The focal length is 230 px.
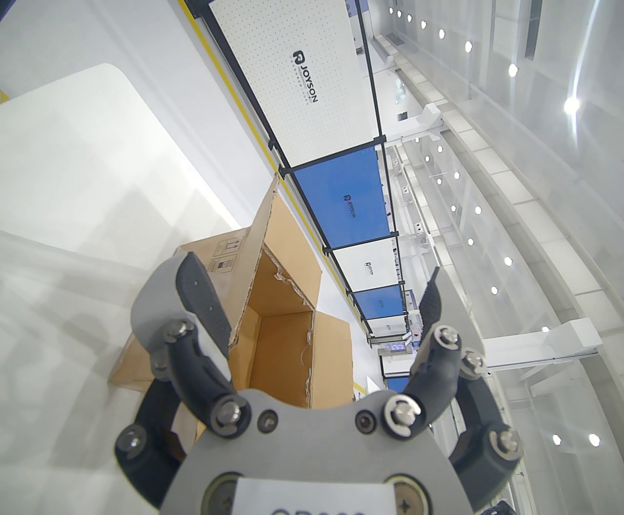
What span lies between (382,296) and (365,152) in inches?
119.05

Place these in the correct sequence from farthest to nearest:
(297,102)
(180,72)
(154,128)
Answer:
1. (297,102)
2. (180,72)
3. (154,128)

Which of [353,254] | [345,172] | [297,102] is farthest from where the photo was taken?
[353,254]

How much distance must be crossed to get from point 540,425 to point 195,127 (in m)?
8.048

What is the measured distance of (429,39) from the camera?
632.1cm

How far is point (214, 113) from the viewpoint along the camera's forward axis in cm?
164.4

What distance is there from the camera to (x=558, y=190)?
13.083ft

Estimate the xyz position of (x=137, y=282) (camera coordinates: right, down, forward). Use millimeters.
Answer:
(-277, 38, 347)

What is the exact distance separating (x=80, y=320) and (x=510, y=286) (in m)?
6.801

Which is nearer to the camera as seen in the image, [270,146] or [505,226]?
[270,146]

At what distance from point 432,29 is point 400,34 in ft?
5.378

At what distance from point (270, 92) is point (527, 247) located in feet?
18.698

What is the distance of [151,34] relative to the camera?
3.903ft

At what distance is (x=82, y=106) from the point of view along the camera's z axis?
1.014ft

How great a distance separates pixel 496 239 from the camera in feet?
17.637

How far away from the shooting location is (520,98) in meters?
4.191

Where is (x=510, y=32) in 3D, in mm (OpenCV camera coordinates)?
(3629, -4262, 3830)

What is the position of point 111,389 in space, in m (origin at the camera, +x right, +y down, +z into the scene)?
(-0.268, 0.171, 0.283)

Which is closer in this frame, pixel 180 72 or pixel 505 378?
pixel 180 72

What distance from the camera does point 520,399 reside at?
16.821 ft

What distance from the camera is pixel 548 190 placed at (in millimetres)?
4214

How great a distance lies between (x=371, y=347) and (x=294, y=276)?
20.742 feet

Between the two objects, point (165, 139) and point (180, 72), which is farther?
point (180, 72)
